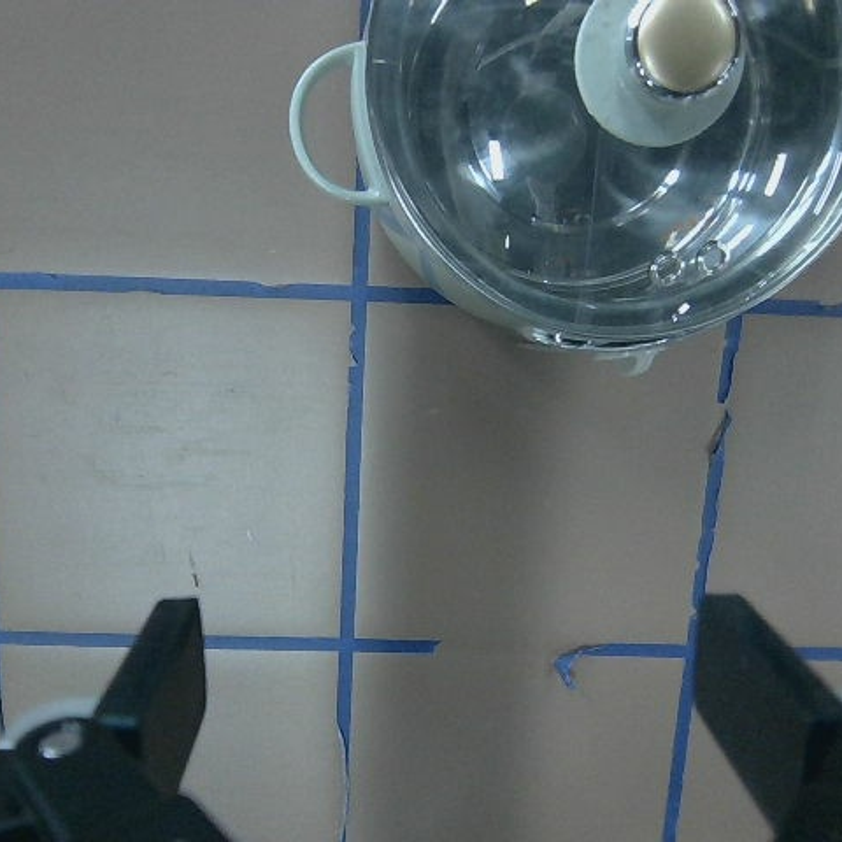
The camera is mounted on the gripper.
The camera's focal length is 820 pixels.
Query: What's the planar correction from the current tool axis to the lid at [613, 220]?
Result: Right 10.6 centimeters and up 8.5 centimeters.
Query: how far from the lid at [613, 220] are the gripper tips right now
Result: 35.1 centimeters.
